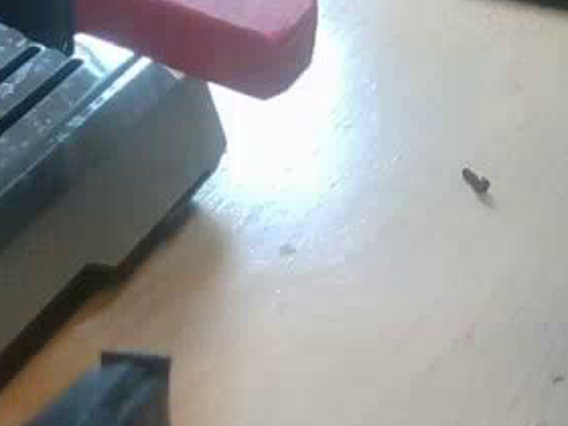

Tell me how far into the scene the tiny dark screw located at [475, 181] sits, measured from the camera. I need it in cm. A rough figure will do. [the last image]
45 centimetres.

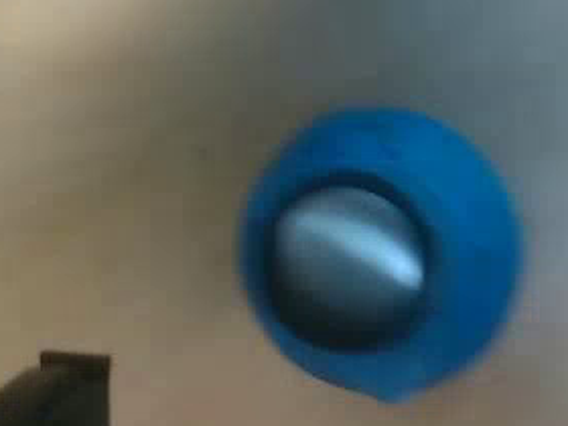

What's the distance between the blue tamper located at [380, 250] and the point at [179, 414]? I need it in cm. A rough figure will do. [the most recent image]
8 centimetres.

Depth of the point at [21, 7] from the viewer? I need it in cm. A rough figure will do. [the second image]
24 centimetres.

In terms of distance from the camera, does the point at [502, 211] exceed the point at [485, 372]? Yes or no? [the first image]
Yes.

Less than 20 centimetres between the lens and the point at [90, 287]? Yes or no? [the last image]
No.

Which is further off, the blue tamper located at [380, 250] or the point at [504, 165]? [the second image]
The point at [504, 165].

